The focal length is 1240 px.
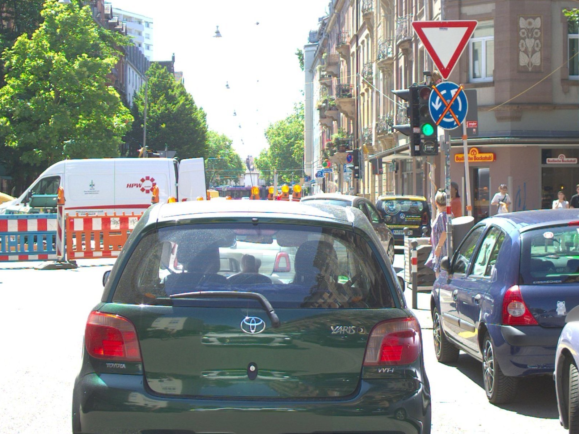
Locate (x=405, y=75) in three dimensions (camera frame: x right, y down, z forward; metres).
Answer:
(5.33, -6.44, 56.84)

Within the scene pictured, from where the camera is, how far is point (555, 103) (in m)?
39.9

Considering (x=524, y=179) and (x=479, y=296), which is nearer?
(x=479, y=296)

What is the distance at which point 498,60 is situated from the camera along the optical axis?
41378mm

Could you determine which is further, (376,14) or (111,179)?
(376,14)

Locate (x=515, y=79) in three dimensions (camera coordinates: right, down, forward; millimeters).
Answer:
(7282, -4390, 40028)

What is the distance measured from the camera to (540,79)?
39.9 m

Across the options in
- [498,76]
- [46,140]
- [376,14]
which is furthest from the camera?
[376,14]

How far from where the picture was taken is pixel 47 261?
88.9 feet

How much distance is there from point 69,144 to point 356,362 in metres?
42.1

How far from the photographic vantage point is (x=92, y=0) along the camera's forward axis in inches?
1861

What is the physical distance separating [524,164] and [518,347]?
3144 centimetres

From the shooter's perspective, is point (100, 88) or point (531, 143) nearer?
point (531, 143)

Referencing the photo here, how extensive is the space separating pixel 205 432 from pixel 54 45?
1634 inches

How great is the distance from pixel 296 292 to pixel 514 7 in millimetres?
35288

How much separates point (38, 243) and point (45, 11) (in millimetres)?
22291

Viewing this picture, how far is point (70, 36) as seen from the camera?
52.0 metres

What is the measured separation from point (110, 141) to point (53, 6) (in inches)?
330

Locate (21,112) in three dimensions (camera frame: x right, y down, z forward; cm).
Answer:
(-1029, -398, 4741)

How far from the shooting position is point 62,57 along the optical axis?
4534 cm

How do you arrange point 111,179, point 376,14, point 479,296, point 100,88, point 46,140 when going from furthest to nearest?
1. point 376,14
2. point 100,88
3. point 46,140
4. point 111,179
5. point 479,296

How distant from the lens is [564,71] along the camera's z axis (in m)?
40.1

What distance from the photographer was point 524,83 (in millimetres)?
39971
